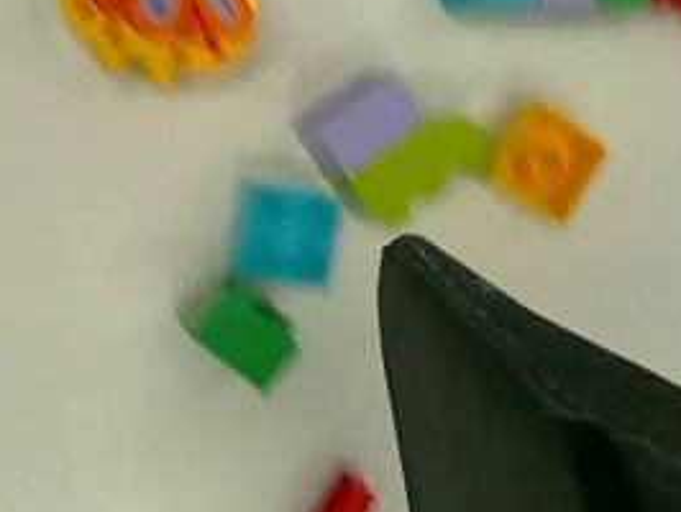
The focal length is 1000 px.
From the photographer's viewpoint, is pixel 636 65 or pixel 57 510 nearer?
pixel 57 510

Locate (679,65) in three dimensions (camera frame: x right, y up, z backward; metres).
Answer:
(0.121, 0.070, -0.381)

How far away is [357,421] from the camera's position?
0.361 metres

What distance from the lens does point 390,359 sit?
146 mm

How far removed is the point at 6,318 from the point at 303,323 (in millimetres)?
101

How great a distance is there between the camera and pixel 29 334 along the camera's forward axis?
32.6cm

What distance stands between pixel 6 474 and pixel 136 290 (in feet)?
0.246

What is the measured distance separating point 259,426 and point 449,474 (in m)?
0.241

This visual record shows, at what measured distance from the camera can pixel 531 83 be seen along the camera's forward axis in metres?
0.366

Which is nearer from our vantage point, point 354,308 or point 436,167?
point 436,167

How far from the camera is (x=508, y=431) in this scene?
9.8cm

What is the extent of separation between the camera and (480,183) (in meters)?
0.365

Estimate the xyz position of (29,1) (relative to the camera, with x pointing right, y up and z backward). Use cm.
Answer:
(-10.2, 8.3, -31.3)

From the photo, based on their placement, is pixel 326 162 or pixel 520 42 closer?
pixel 326 162

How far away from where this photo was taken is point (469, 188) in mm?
364

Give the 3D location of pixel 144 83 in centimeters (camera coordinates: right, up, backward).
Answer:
(-6.5, 5.8, -32.7)

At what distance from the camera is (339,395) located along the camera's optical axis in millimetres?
359

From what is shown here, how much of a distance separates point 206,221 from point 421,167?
7.4cm

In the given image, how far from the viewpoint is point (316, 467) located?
359 millimetres

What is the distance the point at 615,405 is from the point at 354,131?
0.233m

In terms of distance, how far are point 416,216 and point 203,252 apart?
76mm
